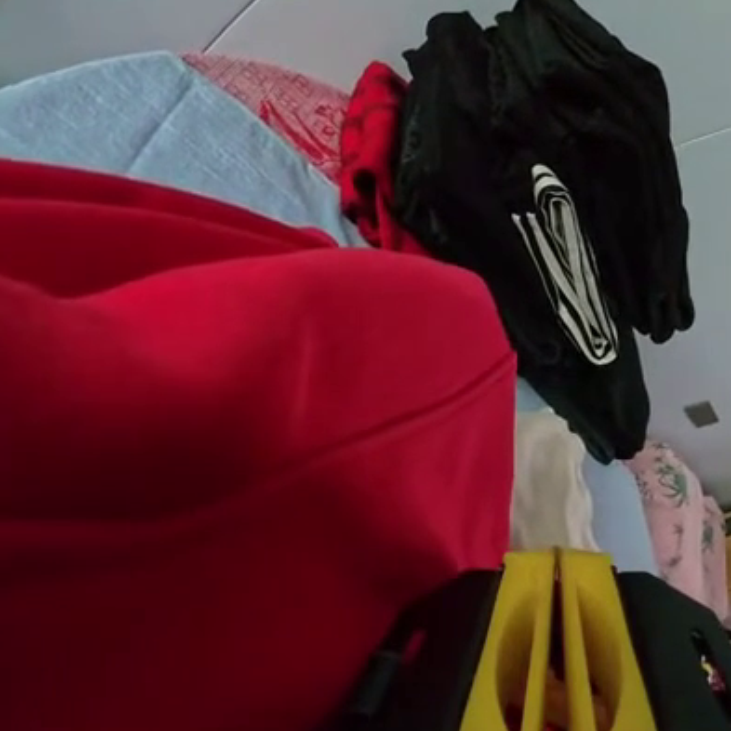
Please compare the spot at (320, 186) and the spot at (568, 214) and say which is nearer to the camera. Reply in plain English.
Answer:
the spot at (568, 214)
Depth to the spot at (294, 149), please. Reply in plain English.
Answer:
Close to 57.4cm.
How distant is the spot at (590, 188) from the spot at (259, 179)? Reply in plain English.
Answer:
approx 30.4cm
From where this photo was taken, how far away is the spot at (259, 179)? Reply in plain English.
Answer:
Looks like 51.4cm.
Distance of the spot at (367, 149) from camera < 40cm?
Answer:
no
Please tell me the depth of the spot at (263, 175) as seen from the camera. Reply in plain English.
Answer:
Looks like 52.1cm.
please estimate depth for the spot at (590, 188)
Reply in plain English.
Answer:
Roughly 48.1cm.
